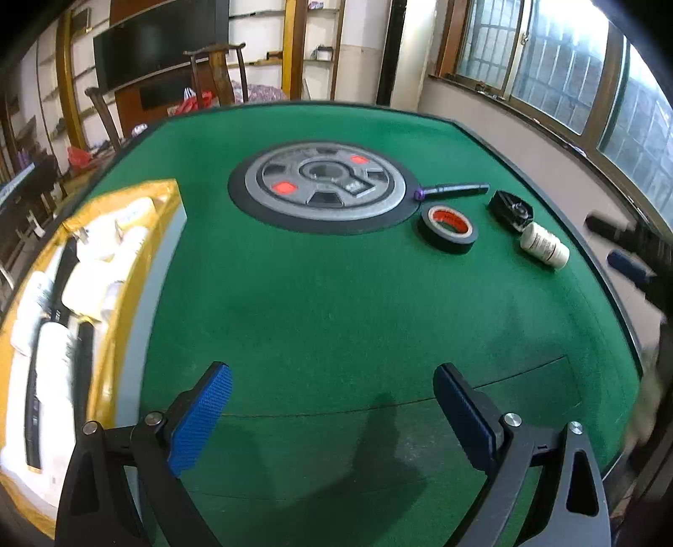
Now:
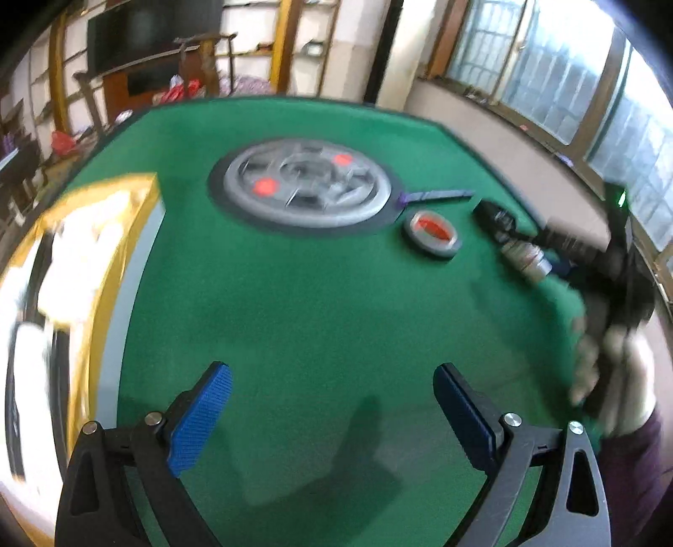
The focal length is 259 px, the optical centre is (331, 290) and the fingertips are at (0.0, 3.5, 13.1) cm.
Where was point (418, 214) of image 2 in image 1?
[434, 208]
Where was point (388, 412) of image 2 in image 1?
[408, 408]
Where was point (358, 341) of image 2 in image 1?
[378, 335]
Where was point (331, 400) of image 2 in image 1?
[350, 397]
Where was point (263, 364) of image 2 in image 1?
[282, 361]
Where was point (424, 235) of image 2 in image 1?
[441, 228]
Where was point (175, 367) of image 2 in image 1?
[198, 364]
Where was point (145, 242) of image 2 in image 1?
[169, 243]
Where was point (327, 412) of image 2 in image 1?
[345, 409]
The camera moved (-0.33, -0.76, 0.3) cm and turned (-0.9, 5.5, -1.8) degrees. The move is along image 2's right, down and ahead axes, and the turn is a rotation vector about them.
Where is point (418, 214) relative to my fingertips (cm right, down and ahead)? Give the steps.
In image 1: (434, 208)
Lens distortion: small
With the camera's turn undone = (434, 208) rotated by (0.9, -5.5, 1.8) degrees = (409, 209)
Shift in x = 409 - 418 = -9 px, too small to triangulate
Depth by eye ≈ 24.2 cm
Right of the camera ≈ 8.7 cm
Down from the camera ≈ -7.6 cm
From the fingertips = (right, down, depth) - fingertips = (8.7, -7.6, 24.2) - (0.0, 3.5, 13.1) = (8.7, -11.1, 11.1) cm
If I closed now, would that point be between the fingertips? no
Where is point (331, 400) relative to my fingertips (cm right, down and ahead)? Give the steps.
In image 1: (350, 397)
Lens distortion: too large to triangulate
Depth by eye ≈ 14.2 cm
Right of the camera ≈ 0.0 cm
Down from the camera ≈ 6.5 cm
From the fingertips = (right, down, depth) - fingertips = (0.0, 6.5, 14.2) - (0.0, 3.5, 13.1) = (0.0, 3.0, 1.1) cm
If I closed now, would that point be between the fingertips? no
